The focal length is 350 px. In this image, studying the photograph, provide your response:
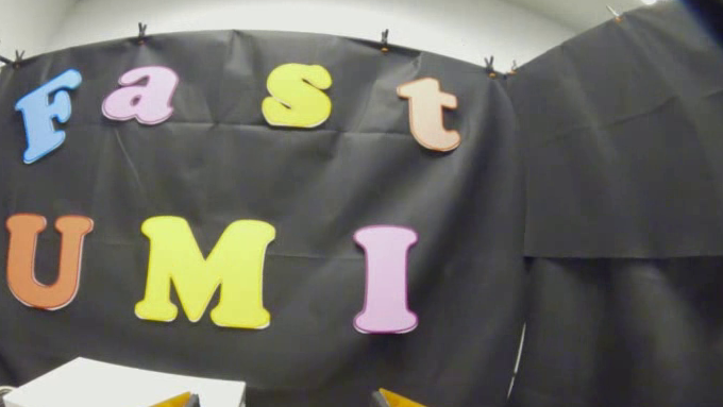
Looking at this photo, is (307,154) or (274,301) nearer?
(274,301)

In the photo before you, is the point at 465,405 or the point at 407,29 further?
the point at 407,29

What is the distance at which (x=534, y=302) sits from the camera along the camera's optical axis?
89.7 centimetres

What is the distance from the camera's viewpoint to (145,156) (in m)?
0.803

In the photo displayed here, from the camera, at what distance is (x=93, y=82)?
81.0cm

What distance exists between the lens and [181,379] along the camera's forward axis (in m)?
0.540

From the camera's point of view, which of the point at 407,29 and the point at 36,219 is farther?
the point at 407,29

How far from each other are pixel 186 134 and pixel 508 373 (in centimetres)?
126.9

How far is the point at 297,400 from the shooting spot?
2.449 ft

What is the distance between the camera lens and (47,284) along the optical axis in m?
0.637

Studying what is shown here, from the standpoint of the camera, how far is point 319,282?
33.21 inches

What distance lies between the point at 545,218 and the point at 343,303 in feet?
2.184

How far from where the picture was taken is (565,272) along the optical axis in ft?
2.653

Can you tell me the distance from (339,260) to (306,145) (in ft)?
1.221

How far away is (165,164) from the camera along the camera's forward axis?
82.6 centimetres

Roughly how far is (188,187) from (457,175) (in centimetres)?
76.0

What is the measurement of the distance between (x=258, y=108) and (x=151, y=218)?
46.9cm

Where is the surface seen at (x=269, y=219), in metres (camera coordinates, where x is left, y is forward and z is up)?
(0.239, 0.866, -0.045)

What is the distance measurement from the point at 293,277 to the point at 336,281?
11.1cm

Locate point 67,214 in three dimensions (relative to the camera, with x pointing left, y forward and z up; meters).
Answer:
(0.820, 0.703, 0.011)

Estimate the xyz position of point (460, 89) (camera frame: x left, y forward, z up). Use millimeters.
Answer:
(-364, 1103, 459)
